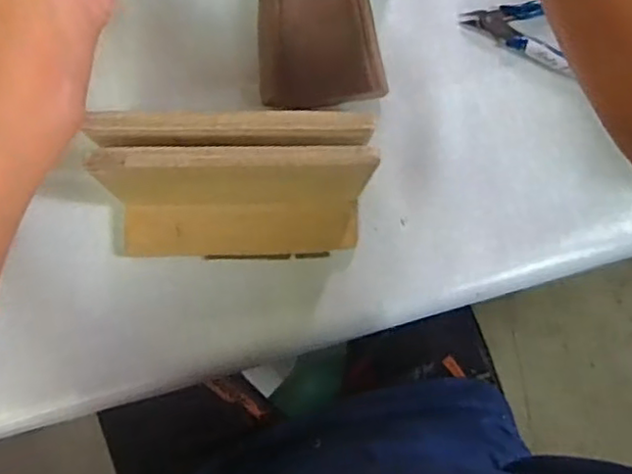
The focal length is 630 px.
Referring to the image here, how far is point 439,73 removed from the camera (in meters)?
0.469

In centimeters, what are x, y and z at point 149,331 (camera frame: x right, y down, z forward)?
(-11.2, 6.4, 42.6)

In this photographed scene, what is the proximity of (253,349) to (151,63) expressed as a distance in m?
0.216

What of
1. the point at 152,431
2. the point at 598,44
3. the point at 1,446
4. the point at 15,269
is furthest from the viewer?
the point at 1,446

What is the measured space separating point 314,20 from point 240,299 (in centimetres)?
20.5

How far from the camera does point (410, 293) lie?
45.1 centimetres

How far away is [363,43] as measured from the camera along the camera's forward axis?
45.0 cm

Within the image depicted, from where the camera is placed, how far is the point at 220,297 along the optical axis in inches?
17.12

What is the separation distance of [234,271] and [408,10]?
23.6 cm

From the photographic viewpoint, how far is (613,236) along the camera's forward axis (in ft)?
1.515

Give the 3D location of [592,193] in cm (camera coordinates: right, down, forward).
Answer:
(20.7, -3.3, 46.3)

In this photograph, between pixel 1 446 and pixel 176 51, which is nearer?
pixel 176 51

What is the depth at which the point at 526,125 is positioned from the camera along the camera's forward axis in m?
0.470

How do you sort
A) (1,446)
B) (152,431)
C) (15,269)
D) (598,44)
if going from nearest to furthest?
(598,44) < (15,269) < (152,431) < (1,446)

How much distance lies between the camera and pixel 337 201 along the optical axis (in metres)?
0.430

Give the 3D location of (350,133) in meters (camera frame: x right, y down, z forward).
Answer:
(0.019, -0.057, 0.347)

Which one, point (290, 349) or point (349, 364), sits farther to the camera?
point (349, 364)

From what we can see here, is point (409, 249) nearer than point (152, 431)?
Yes

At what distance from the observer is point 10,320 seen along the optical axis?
41.8 centimetres

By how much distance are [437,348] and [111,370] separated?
1.070ft

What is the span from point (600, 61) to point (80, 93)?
248mm

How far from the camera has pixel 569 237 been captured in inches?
18.39

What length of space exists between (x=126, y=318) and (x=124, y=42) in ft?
0.644
